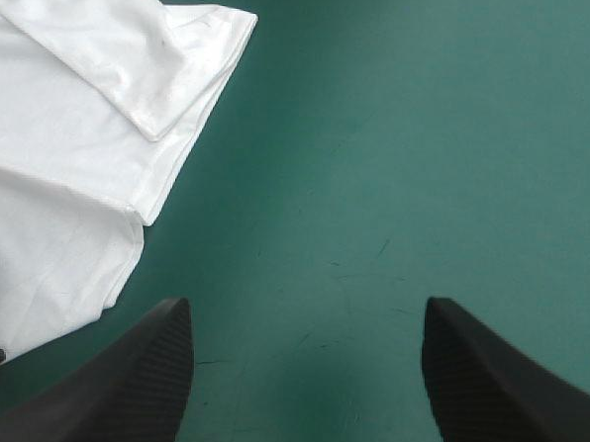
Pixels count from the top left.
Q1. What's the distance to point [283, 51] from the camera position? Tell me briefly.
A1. I'd say 40 centimeters.

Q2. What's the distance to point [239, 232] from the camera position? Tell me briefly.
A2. I'd say 36 centimeters.

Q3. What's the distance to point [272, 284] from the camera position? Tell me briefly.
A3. I'd say 35 centimeters.

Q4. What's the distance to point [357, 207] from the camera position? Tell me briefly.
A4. I'd say 36 centimeters.

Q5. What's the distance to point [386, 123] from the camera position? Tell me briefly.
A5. I'd say 38 centimeters.

